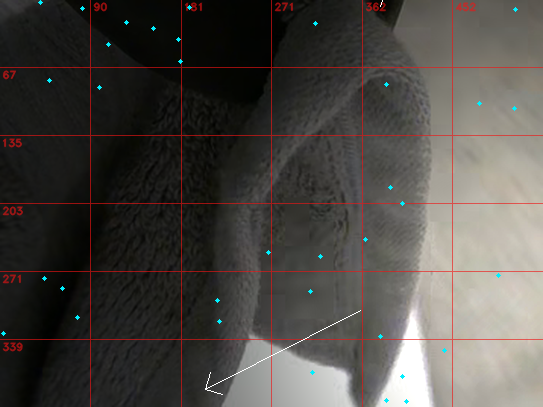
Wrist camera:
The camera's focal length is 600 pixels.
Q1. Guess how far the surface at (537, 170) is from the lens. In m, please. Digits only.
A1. 0.627

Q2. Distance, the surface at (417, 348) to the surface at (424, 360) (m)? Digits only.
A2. 0.016

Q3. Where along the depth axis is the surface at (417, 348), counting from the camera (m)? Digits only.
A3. 0.629

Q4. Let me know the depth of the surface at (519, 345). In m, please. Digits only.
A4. 0.584

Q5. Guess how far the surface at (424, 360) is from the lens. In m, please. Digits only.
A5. 0.633

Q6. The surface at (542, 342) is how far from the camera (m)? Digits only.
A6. 0.572

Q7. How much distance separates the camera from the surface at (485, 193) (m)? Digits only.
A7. 0.653

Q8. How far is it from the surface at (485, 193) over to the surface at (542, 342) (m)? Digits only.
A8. 0.168

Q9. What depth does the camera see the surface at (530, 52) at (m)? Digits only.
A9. 0.677

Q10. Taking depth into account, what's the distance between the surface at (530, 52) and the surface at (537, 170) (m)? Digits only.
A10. 0.155

